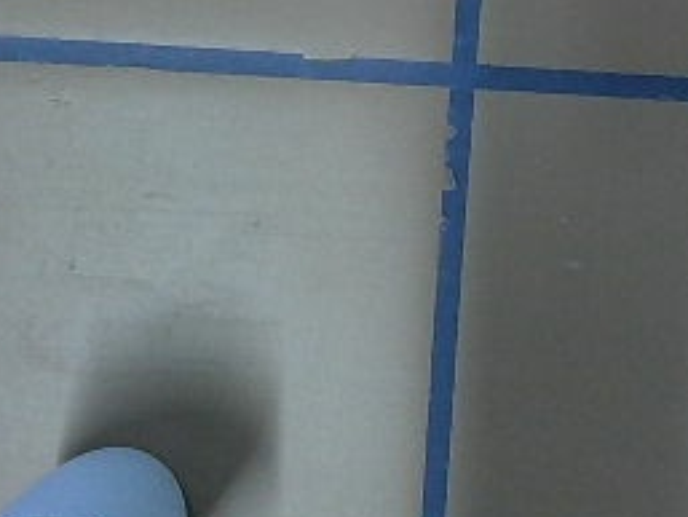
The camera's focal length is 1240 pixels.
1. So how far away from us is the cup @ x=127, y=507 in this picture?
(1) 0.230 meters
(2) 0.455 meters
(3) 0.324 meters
(2)
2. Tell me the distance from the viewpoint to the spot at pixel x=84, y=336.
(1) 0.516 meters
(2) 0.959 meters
(1)
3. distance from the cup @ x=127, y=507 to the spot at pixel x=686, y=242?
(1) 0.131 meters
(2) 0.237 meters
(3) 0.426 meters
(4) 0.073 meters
(2)
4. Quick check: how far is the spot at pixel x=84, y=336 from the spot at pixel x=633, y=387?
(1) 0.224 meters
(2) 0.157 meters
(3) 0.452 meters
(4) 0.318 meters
(1)
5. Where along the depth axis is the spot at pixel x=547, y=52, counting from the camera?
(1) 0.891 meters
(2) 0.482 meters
(2)
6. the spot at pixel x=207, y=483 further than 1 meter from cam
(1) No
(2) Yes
(1)
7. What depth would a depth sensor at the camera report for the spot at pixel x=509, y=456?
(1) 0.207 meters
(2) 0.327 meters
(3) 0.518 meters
(3)
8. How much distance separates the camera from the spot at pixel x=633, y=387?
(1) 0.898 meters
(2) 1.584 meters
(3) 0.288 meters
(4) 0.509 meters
(4)
